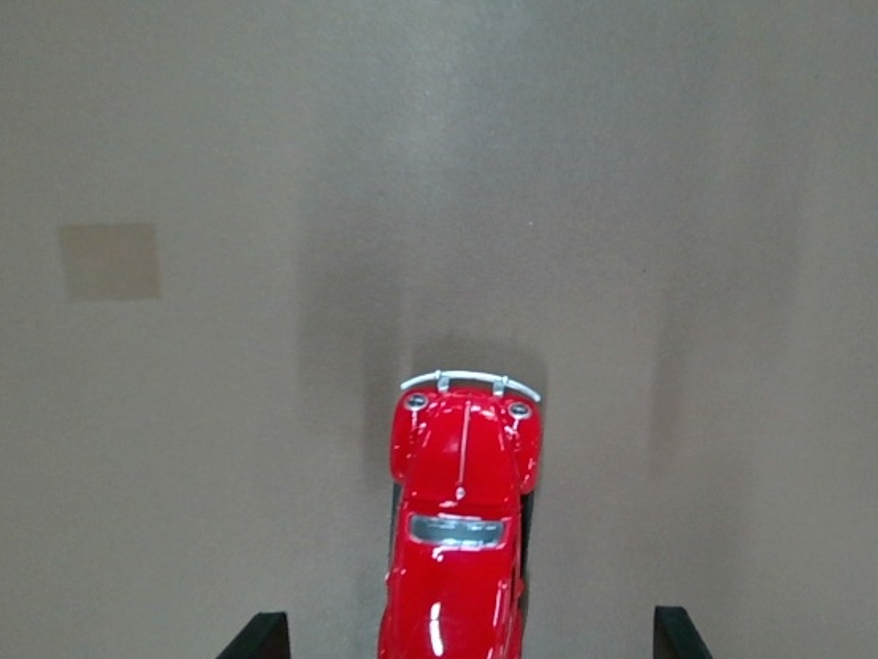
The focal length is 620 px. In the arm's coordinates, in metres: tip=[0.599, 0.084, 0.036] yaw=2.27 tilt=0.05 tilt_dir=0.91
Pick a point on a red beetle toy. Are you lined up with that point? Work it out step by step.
Red beetle toy: pixel (457, 549)
Where the gripper would land: (477, 602)
Error right in the picture ≈ -0.005 m
Error up in the picture ≈ 0.016 m
Picture right, in the arm's axes = (cos(yaw), sin(yaw)) = (cos(2.27), sin(2.27)) = (-0.644, 0.765)
Picture up, in the arm's axes = (-sin(yaw), cos(yaw)) = (-0.765, -0.644)
Move = error right * picture right + error up * picture up = -0.005 * (-0.644, 0.765) + 0.016 * (-0.765, -0.644) = (-0.009, -0.014) m
Target = tip + move = (0.599, 0.084) + (-0.009, -0.014) = (0.590, 0.070) m
Distance to move = sqrt((-0.009)^2 + (-0.014)^2) = 0.017 m
Lined up (within 0.02 m)? 0.017 < 0.02, so yes
